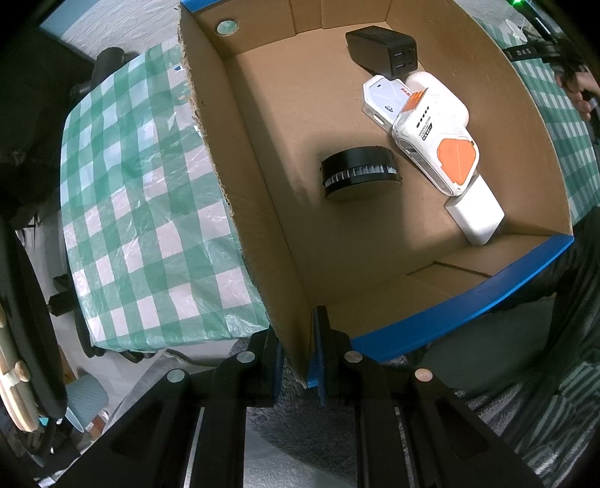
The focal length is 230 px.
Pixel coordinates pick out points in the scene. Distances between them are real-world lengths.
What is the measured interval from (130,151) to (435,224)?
347mm

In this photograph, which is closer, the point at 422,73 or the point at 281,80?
the point at 422,73

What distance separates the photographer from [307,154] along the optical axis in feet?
0.636

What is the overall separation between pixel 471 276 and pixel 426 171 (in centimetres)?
9.7

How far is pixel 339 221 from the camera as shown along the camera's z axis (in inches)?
7.67

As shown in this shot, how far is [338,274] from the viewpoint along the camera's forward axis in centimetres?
19.6

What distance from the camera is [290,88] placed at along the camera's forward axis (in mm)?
189

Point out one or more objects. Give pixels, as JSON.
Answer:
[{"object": "cardboard box", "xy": [263, 210]}]

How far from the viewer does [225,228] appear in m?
0.214

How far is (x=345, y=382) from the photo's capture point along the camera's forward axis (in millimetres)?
69

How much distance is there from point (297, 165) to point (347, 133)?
0.057 meters

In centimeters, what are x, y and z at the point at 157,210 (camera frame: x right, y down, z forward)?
(-15.2, -4.5, 21.6)

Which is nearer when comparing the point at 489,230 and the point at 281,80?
the point at 489,230

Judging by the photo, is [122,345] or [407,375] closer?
[407,375]

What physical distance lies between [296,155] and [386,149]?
0.273 ft

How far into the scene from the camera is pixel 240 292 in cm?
21.2

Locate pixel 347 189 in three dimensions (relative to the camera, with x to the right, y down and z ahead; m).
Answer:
(0.032, -0.041, 0.145)

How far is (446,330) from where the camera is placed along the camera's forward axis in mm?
87
